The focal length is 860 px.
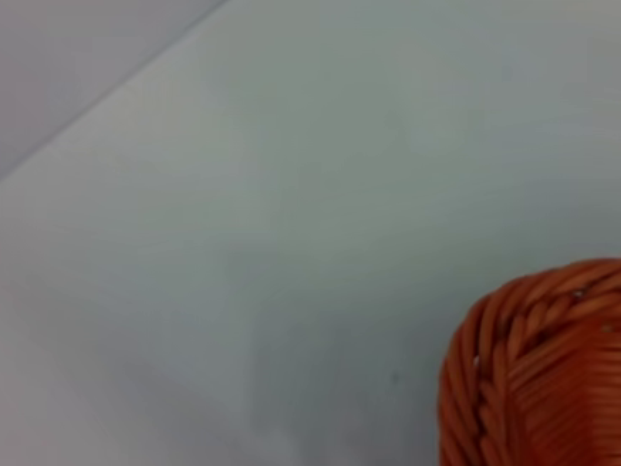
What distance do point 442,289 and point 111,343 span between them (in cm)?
12.7

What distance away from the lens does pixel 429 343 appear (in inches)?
12.66

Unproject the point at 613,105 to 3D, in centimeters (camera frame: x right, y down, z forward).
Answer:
(12.4, -5.2, 35.7)

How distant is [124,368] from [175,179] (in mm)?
79

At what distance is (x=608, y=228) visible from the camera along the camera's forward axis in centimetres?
33.5

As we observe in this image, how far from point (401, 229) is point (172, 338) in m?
0.097

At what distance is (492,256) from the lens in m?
0.328

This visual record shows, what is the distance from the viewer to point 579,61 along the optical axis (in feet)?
1.195

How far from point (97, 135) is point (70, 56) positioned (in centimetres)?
3.7

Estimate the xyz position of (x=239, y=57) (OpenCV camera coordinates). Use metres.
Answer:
(-0.030, -0.075, 0.372)

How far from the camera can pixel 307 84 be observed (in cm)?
36.5

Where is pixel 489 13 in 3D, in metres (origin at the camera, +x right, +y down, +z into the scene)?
(0.077, -0.094, 0.375)

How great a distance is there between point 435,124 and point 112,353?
6.14 inches

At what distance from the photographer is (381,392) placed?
31.6 cm

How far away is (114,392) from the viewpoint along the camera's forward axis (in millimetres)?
321

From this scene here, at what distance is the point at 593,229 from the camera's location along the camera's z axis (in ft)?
1.099

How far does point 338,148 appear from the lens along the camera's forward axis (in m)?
0.350
